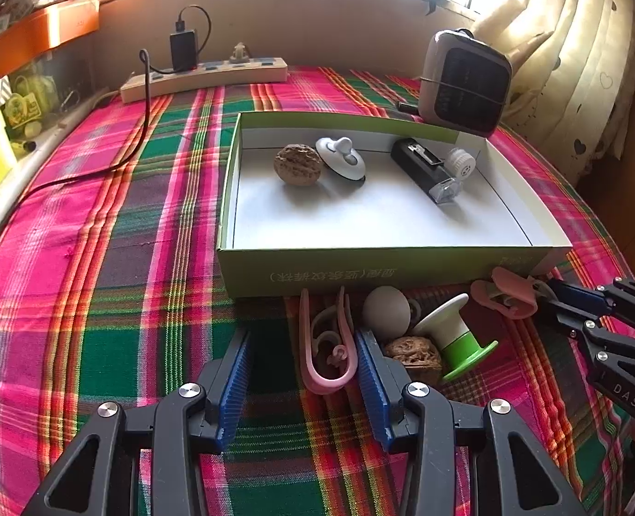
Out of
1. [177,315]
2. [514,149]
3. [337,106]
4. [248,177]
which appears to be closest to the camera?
[177,315]

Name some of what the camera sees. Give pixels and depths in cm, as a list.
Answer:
- white cap (462, 162): 21.5 cm
- walnut (298, 165): 18.0 cm
- power strip (205, 76): 32.2 cm
- pink clip (325, 355): 12.1 cm
- white ball (388, 312): 11.9 cm
- white knob (341, 157): 19.1 cm

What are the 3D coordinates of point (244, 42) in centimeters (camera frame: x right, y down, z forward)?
(-13.4, -41.5, 41.7)

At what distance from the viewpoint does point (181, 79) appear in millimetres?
313

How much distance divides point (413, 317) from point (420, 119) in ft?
0.96

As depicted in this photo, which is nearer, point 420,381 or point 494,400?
point 494,400

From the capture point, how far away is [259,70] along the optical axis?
339 millimetres

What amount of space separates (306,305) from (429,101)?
29.8 cm

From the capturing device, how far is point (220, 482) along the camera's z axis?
0.274 feet

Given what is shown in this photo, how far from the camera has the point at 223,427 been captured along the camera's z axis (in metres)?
0.07

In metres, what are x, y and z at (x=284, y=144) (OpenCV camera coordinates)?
(-0.026, -0.094, 0.222)

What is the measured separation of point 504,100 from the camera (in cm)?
26.2

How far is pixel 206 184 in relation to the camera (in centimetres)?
19.2

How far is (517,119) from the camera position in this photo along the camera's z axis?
56.9cm

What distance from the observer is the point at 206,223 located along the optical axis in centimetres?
16.7

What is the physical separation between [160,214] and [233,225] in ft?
0.20

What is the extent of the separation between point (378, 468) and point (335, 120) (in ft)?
0.76

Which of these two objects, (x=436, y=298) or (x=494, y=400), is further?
(x=436, y=298)
